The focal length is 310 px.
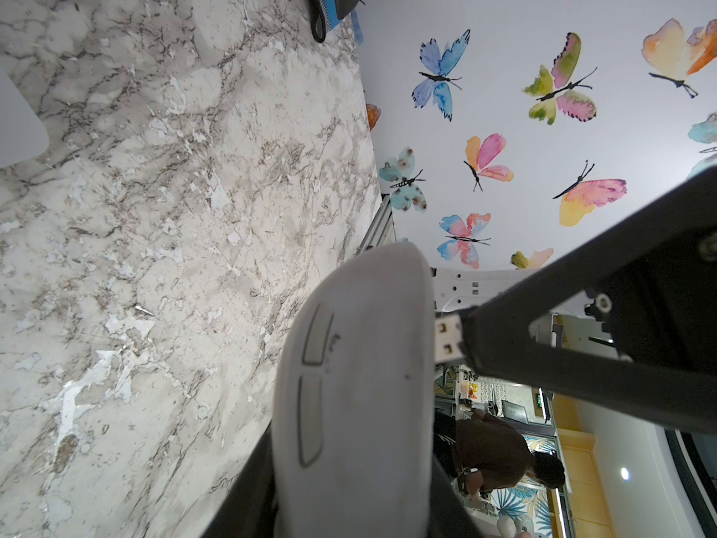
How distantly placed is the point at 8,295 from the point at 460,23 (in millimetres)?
717

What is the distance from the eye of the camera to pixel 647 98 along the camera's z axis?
57.1 centimetres

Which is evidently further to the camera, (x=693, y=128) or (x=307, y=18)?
(x=693, y=128)

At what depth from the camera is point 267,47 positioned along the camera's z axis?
32.6 centimetres

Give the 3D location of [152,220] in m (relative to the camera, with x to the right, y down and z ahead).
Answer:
(-0.143, -0.031, 0.204)

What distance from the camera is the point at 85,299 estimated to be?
0.166m

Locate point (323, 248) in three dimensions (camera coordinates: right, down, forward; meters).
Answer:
(-0.052, -0.027, 0.444)

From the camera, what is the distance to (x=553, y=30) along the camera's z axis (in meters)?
0.555

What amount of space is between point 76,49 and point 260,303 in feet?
0.715

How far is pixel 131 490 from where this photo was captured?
188mm

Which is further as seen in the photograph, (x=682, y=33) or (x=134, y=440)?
(x=682, y=33)

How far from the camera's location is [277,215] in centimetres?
34.1

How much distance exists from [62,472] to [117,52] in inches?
9.16

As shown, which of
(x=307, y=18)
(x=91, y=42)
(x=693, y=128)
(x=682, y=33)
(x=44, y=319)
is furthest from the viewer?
(x=693, y=128)

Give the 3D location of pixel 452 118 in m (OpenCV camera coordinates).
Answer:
(0.193, -0.293, 0.659)

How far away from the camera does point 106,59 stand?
0.584 ft

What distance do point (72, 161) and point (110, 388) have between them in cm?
12.7

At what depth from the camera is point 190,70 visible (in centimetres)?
23.5

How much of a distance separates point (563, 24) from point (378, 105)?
33.4 cm

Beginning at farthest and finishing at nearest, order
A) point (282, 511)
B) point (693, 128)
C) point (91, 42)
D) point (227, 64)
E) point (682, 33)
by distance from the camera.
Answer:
point (693, 128), point (682, 33), point (227, 64), point (91, 42), point (282, 511)

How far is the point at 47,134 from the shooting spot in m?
0.150

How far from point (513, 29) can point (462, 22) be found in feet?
0.292

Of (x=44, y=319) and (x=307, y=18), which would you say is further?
(x=307, y=18)
